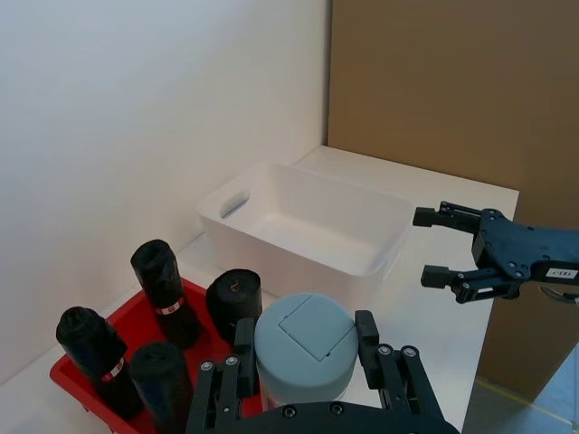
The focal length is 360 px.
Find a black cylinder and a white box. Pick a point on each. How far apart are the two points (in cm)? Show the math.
Black cylinder: pixel (154, 261), depth ≈ 37.7 cm
White box: pixel (312, 232), depth ≈ 66.5 cm
Gap in the image plane ≈ 18.6 cm
Depth gap = 66.5 - 37.7 = 28.8 cm
Distance = sqrt(gap in the image plane^2 + depth gap^2) = sqrt(18.6^2 + 28.8^2) = 34.3 cm
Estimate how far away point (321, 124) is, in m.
0.96
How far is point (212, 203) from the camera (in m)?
0.58
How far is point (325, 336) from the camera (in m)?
0.17
